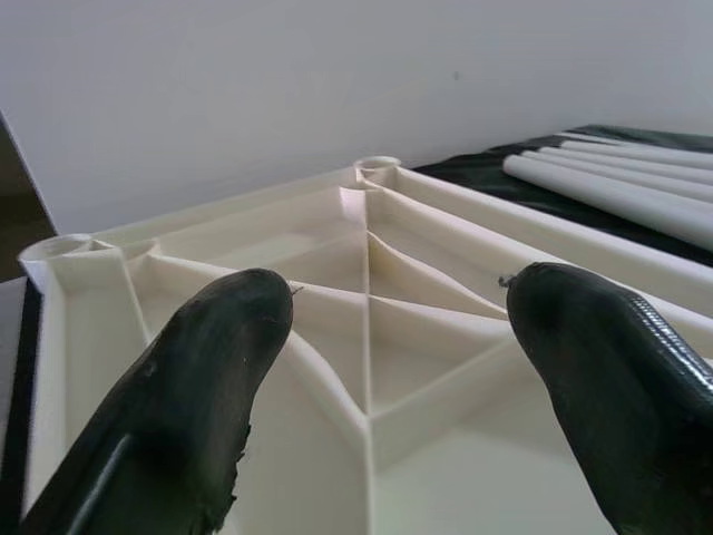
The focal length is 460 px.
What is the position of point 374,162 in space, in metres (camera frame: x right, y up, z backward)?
(0.018, 0.123, -0.536)

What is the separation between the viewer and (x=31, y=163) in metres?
0.459

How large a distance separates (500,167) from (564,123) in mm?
326

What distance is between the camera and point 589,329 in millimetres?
72

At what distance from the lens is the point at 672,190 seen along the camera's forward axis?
421mm

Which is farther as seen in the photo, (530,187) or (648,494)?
(530,187)

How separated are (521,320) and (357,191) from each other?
363mm

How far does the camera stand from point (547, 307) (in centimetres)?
8.6

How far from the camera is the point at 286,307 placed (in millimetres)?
97

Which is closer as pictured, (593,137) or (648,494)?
(648,494)

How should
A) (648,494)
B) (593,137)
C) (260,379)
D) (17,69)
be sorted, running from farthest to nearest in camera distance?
(593,137), (17,69), (260,379), (648,494)

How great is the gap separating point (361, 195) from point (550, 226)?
0.184m

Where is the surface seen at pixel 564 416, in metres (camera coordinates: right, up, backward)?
(0.037, -0.027, -0.081)

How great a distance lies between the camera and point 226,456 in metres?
0.070

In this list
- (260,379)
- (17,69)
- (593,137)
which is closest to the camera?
(260,379)

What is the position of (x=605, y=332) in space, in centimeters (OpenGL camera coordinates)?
(3.7, -1.0, -6.8)

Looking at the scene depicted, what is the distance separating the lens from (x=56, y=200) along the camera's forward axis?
0.477 m

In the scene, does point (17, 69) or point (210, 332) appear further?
point (17, 69)

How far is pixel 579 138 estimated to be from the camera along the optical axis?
0.742 m

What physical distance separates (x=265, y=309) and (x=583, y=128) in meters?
0.863

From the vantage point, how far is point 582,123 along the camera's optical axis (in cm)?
85.1

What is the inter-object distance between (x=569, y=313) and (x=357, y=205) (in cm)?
38.3
